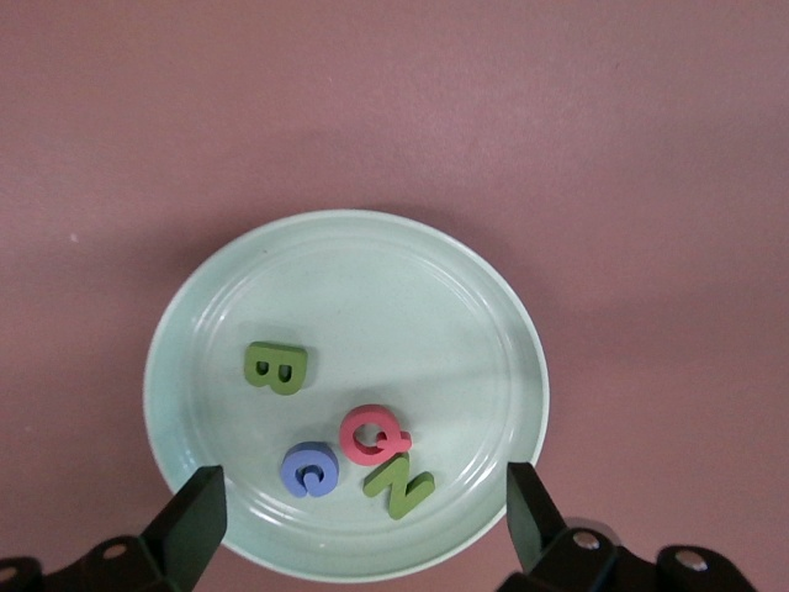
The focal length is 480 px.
<question>How much farther forward along the tool axis is the plate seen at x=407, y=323 than the fingertips in cm?</question>
<answer>8.7 centimeters</answer>
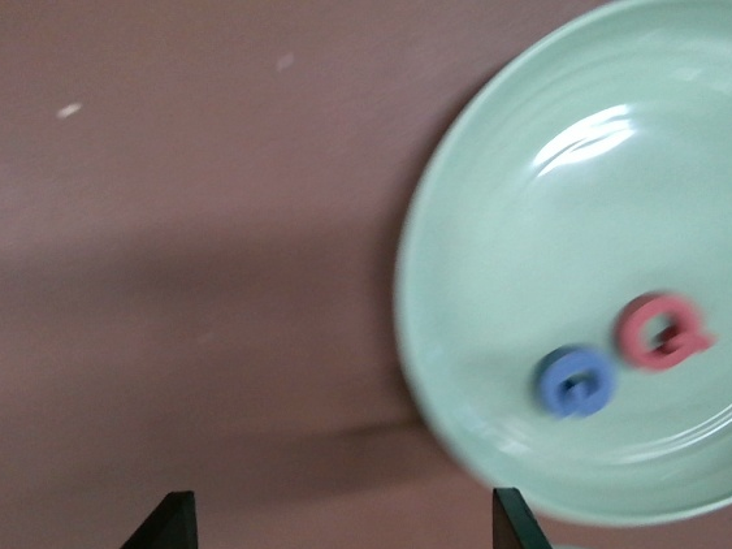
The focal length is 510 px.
<question>How much farther forward along the tool axis is the mint green plate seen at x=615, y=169 than the fingertips in cm?</question>
<answer>4.1 centimeters</answer>
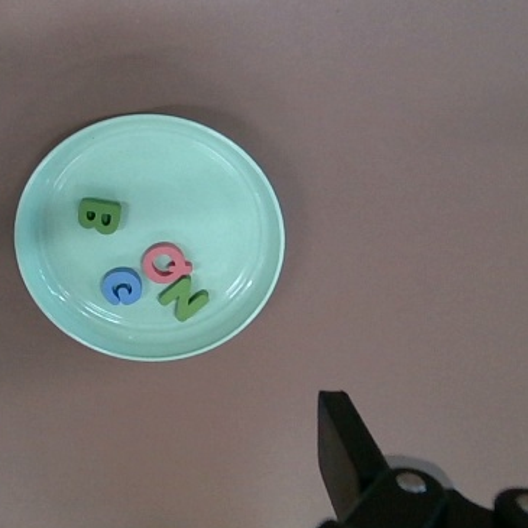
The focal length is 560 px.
<question>How much farther forward along the tool axis is the mint green plate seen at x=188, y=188 than the fingertips in cm?</question>
<answer>26.2 centimeters</answer>
